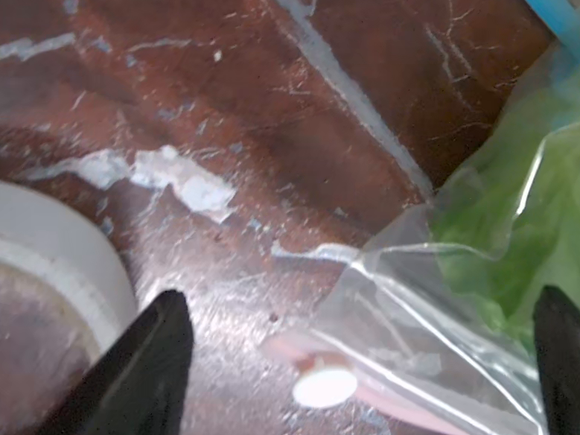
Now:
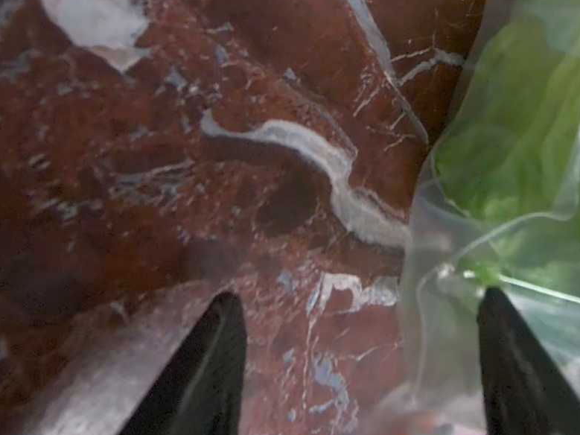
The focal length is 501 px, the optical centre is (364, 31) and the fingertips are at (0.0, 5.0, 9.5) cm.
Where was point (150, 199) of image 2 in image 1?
[239, 296]
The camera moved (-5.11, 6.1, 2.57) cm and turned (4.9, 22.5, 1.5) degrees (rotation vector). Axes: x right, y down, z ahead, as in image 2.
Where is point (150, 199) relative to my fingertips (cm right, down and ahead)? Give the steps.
In image 1: (239, 296)
Lens distortion: small, but non-square pixels can throw off triangulation
Depth ≈ 9.8 cm
Right of the camera ≈ -4.2 cm
Down from the camera ≈ 3.1 cm
From the fingertips = (right, down, depth) - fingertips = (-4.2, 3.1, 9.8) - (0.0, 5.0, 9.5) = (-4.2, -1.9, 0.3) cm
Between the fingers? maybe
